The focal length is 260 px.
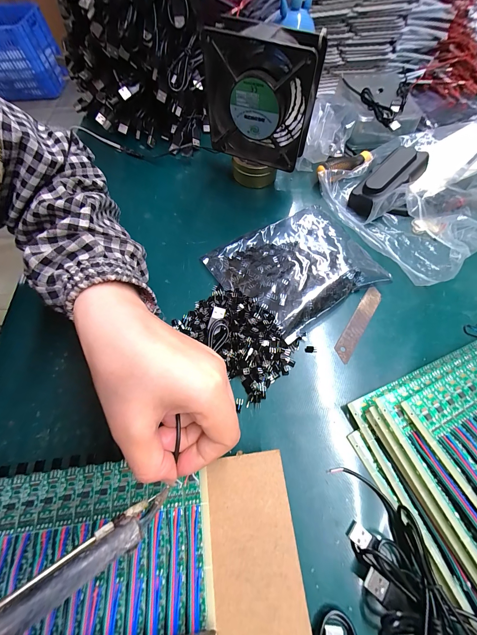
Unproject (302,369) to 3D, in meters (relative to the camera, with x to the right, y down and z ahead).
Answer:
(0.064, 0.050, 0.253)

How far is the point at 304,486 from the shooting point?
0.213 meters

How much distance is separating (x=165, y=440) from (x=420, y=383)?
20.8 centimetres

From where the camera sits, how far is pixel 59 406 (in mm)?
242

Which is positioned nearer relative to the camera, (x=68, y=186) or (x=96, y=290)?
(x=96, y=290)

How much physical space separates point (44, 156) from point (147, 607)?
32.6 centimetres

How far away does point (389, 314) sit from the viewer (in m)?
0.276

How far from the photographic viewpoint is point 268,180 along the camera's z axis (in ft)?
1.154

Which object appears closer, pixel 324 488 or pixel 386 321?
pixel 324 488

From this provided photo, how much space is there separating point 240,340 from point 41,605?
18.8cm

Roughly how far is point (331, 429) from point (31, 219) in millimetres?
318

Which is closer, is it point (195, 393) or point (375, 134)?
point (195, 393)

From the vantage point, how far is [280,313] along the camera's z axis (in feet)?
0.826

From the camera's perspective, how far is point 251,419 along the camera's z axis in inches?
9.24

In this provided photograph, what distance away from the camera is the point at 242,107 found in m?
0.281

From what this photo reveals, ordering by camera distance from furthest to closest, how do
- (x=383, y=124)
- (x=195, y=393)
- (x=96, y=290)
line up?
(x=383, y=124)
(x=96, y=290)
(x=195, y=393)

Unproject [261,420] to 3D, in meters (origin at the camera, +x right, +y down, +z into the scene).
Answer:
(0.021, 0.091, 0.234)

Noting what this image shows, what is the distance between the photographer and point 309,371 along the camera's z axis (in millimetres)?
253

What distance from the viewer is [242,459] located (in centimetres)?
19.2

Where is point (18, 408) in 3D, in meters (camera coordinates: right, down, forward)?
(-0.199, 0.082, 0.241)

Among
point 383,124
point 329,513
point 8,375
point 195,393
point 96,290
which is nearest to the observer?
point 195,393

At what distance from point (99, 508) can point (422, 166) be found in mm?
483

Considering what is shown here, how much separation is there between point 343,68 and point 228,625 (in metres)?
0.714
